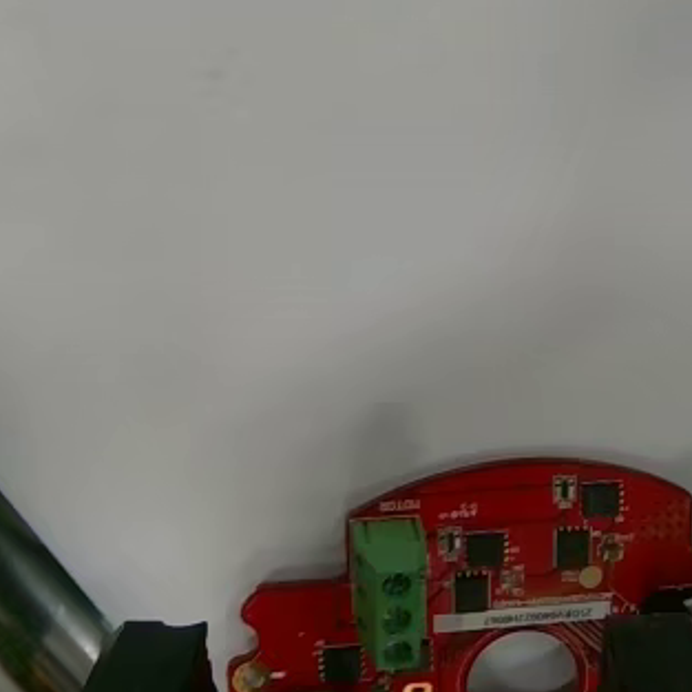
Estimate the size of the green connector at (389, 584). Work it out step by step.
Physical size ≈ 2.0 cm
Edges: (389, 520), (389, 670)
Apparent size = 670 − 520 = 150 px
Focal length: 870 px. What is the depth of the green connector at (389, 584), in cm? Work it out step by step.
Depth = focal length × physical size / apparent size = 870 × 2.0 / 150 = 11.6 cm
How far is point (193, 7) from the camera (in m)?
0.107
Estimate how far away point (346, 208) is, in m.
0.117
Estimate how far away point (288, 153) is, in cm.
11.4
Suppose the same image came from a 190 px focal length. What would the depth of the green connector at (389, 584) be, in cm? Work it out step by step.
Depth = focal length × physical size / apparent size = 190 × 2.0 / 150 = 2.5 cm
